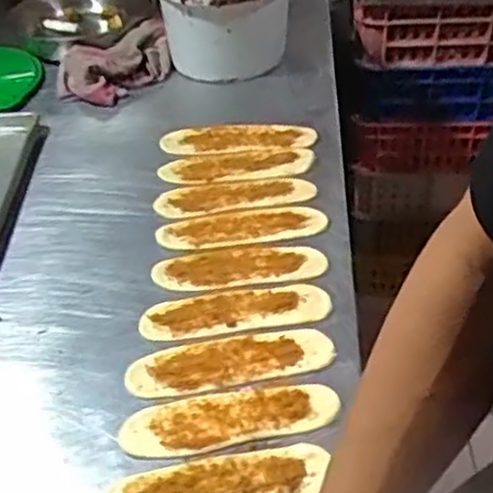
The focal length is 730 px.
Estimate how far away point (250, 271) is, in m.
0.849
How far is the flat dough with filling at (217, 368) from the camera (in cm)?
74.8
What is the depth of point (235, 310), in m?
0.794
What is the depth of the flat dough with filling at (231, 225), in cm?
90.6
